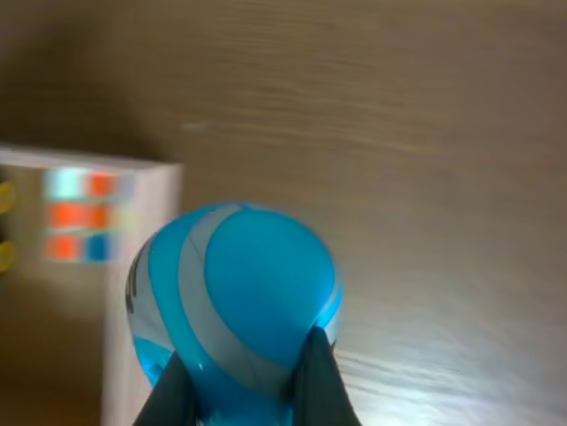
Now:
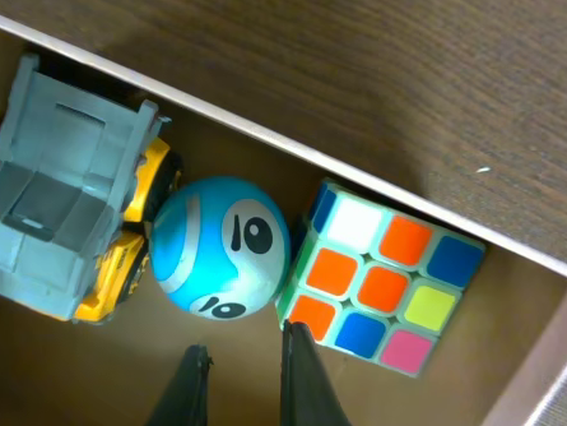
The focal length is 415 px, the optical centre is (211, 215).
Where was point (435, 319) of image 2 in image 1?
[134, 227]
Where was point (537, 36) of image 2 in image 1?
[187, 32]
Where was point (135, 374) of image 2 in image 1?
[31, 335]
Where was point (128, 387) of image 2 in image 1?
[30, 346]
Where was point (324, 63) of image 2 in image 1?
[69, 93]
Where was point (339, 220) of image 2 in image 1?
[56, 185]
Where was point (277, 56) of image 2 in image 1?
[40, 99]
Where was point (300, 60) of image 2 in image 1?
[54, 97]
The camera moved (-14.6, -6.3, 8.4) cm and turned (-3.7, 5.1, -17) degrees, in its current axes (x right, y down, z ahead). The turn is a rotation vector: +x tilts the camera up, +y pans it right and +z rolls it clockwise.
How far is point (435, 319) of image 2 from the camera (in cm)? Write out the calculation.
Match in image 1: (134, 227)
Lens distortion: small
With the camera's turn undone = (134, 227) rotated by (3.7, -5.1, 17) degrees = (99, 171)
Shift in x = 99 - 435 = -336 px
Pixels from centre = 99 - 211 = -112 px
Depth = (focal length · move right - pixels from centre · move ahead) / shift = (415 · (-14.6) - (-112) · 8.4) / (-336) = (-6059 - (-940.8)) / (-336) = -5118.2 / (-336) = 15.2 cm
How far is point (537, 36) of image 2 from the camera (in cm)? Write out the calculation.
Match in image 1: (187, 32)
Lens distortion: small
With the camera's turn undone = (187, 32) rotated by (3.7, -5.1, 17) degrees = (210, -6)
Shift in x = 210 - 537 = -327 px
Pixels from centre = 210 - 211 = -1 px
Depth = (focal length · move right - pixels from centre · move ahead) / shift = (415 · (-14.6) - (-1) · 8.4) / (-327) = (-6059 - (-8.4)) / (-327) = -6050.6 / (-327) = 18.5 cm
